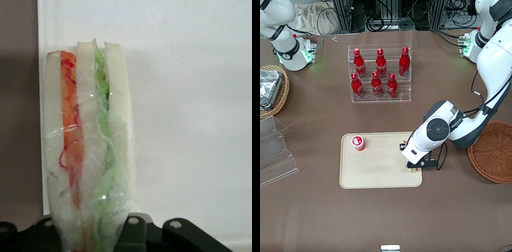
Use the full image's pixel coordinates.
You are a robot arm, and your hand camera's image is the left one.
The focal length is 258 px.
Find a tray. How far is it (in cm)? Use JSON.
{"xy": [219, 84], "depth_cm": 22.7}
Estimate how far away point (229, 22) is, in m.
0.21
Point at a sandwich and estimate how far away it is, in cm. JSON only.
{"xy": [89, 144], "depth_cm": 12.5}
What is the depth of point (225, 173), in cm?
25.1
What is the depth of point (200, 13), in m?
0.21
